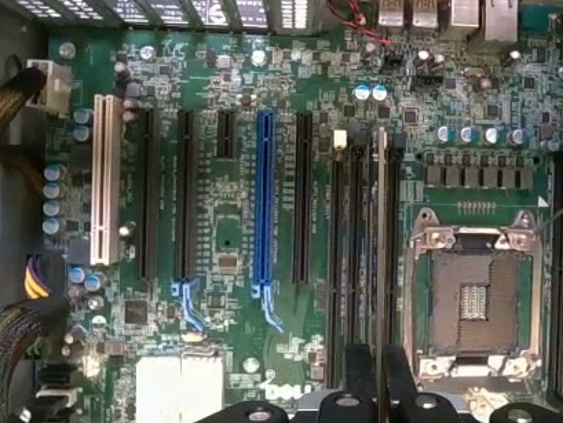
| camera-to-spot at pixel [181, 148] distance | 28.5cm |
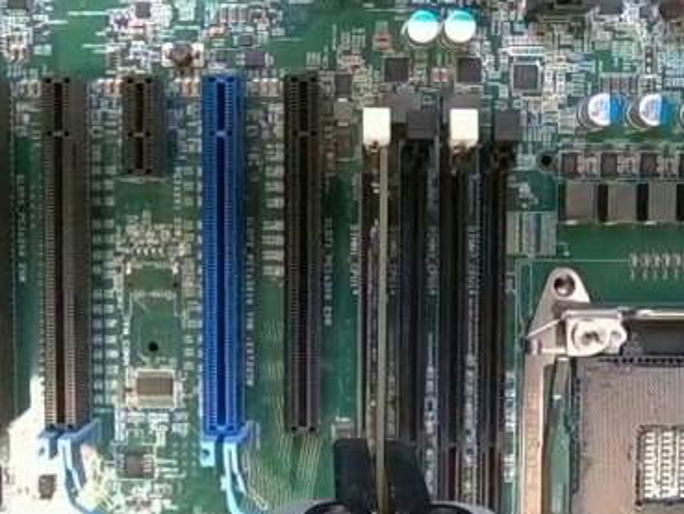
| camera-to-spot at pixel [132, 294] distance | 19.2cm |
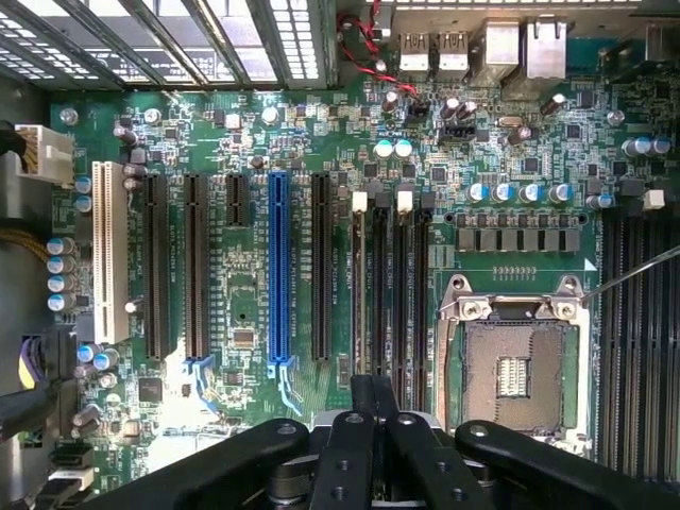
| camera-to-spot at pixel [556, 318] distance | 20.7cm |
